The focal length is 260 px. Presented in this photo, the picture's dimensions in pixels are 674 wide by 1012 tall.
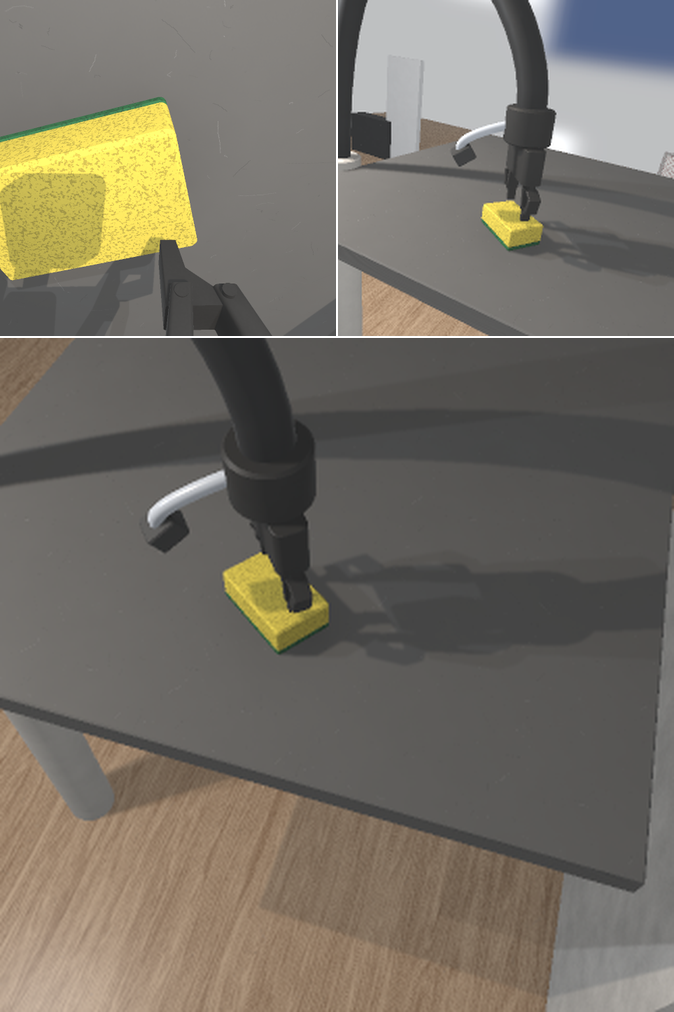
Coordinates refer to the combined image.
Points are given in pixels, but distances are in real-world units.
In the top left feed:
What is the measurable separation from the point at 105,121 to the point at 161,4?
4.9 cm

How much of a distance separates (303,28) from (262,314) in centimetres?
22.6

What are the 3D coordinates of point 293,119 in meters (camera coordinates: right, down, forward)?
(0.061, -0.024, 0.133)

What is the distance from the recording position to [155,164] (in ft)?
0.315

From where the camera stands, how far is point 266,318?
0.244m

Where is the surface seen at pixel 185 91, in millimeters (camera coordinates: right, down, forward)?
(7, -34, 119)

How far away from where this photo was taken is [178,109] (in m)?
0.123

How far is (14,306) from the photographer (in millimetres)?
199

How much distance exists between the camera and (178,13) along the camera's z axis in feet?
0.334

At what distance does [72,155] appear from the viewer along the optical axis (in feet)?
0.299

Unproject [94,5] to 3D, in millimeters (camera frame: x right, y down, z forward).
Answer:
(-28, -61, 96)

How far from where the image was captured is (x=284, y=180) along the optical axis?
0.155 m

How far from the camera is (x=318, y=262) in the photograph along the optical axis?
0.202 metres

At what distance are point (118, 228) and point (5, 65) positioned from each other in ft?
0.271

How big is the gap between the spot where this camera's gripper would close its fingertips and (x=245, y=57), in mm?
107

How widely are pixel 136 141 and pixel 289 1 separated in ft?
0.262

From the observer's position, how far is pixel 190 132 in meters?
0.131

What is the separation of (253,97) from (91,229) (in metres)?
0.094
